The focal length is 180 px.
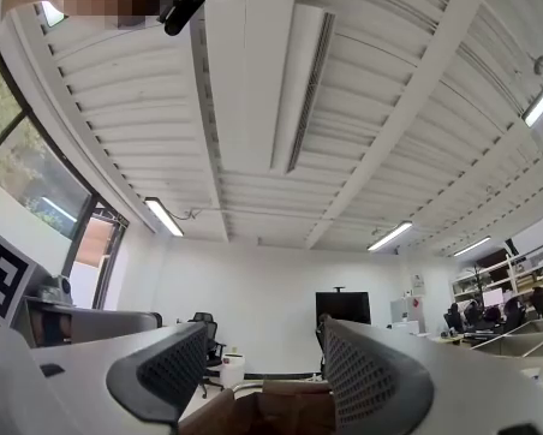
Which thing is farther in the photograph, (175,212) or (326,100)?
(175,212)

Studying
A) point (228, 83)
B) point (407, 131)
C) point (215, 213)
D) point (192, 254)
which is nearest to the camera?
point (228, 83)

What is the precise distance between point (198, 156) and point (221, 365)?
10.160 ft

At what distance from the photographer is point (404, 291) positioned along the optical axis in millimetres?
3808

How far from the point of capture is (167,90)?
4.441 ft

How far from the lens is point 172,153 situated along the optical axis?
2031 mm

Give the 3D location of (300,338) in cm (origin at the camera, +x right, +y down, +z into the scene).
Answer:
(58.6, 236.2, 308.9)

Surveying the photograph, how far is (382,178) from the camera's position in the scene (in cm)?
226.0

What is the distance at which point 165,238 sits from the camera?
361.9 centimetres

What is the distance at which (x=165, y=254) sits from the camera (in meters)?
3.524

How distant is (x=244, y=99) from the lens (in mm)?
1196

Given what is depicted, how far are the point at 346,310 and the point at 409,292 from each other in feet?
6.882

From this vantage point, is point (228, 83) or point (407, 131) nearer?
point (228, 83)

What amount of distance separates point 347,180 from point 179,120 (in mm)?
2156

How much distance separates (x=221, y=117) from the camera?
132.4cm

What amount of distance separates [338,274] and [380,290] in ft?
3.984

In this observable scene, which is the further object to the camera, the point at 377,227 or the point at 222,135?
the point at 377,227

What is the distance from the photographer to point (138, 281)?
296.0 cm

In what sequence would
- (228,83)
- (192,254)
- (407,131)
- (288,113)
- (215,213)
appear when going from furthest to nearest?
1. (192,254)
2. (215,213)
3. (407,131)
4. (288,113)
5. (228,83)

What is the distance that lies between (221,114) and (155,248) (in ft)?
10.958

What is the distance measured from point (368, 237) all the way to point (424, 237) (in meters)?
1.636

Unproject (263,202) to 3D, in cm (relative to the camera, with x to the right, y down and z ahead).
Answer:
(-12.6, -24.5, 292.8)

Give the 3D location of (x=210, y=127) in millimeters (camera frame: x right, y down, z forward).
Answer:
(-629, -943, 1744)
